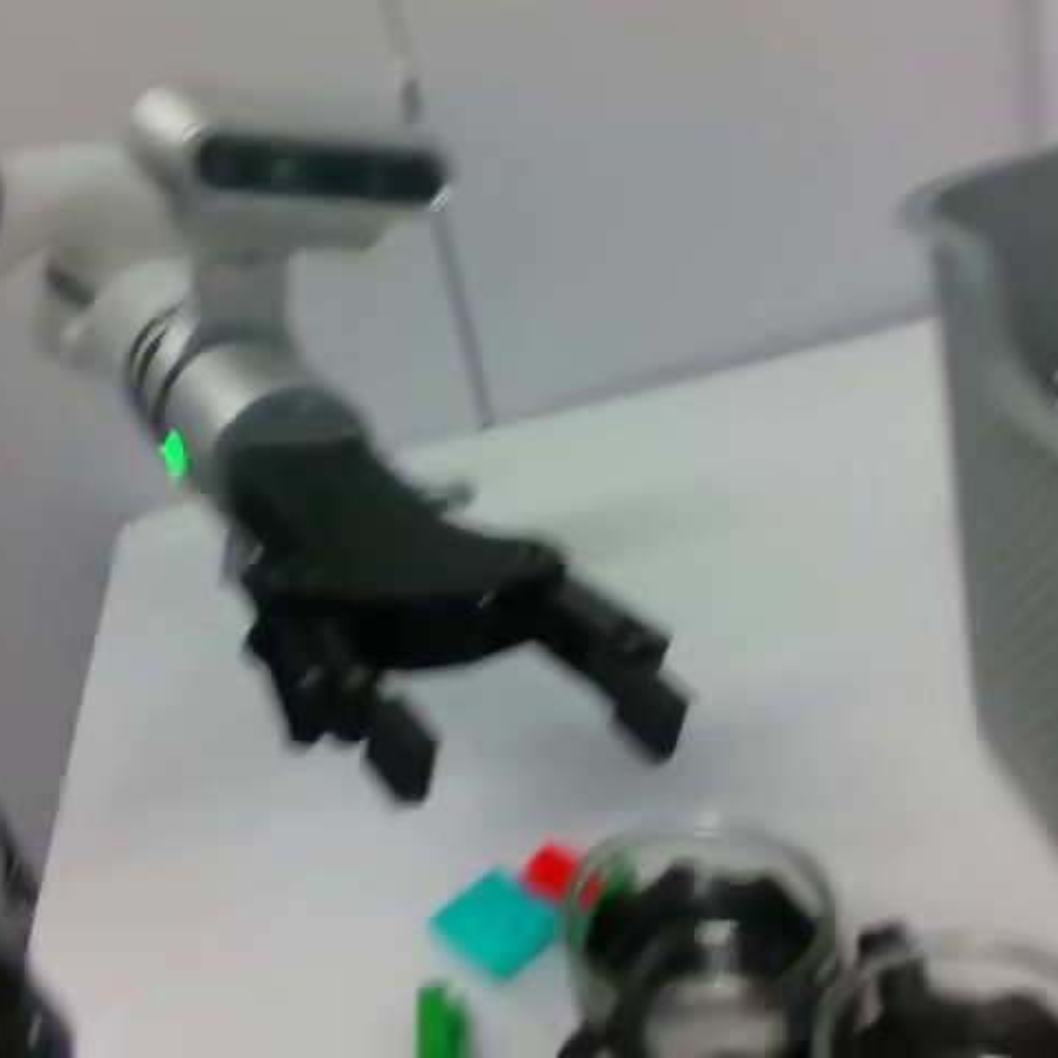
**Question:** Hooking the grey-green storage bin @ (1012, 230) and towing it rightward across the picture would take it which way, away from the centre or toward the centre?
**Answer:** away from the centre

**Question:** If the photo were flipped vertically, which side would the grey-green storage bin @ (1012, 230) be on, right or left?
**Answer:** right

